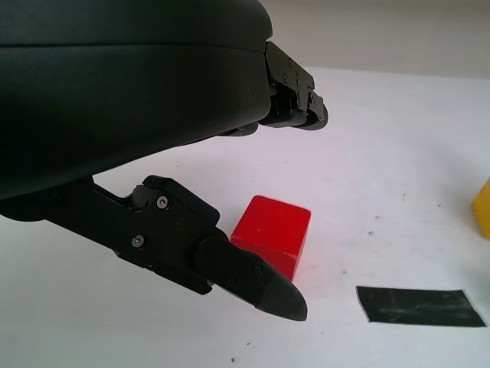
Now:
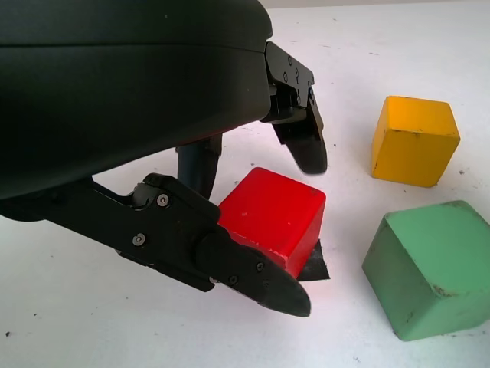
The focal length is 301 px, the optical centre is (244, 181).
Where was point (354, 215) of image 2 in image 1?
[485, 263]
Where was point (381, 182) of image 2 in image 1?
out of view
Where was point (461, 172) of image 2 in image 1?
out of view
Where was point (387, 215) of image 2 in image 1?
out of view
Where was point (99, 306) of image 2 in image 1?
[299, 341]
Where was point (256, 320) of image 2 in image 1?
[441, 357]
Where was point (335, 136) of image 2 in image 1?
[444, 191]
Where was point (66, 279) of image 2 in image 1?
[260, 316]
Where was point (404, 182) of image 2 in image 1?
out of view
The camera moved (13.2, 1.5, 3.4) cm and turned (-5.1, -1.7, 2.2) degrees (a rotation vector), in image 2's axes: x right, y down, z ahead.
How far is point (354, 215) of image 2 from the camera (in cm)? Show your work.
Same point in image 1: (485, 263)
Lens distortion: small
With the camera's turn undone = (485, 263) rotated by (5.1, 1.7, -2.2) degrees = (498, 227)
Shift in x = 498 - 354 = 144 px
Pixels from centre = 498 - 244 = 254 px
Depth = (focal length * move right - pixels from centre * move ahead) / shift = (301 * 13.2 - 254 * 3.4) / 144 = (3973.2 - 863.6) / 144 = 3109.6 / 144 = 21.6 cm
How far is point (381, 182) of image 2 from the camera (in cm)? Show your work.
Same point in image 1: out of view, so can't triangulate
Estimated depth ~ 23.0 cm
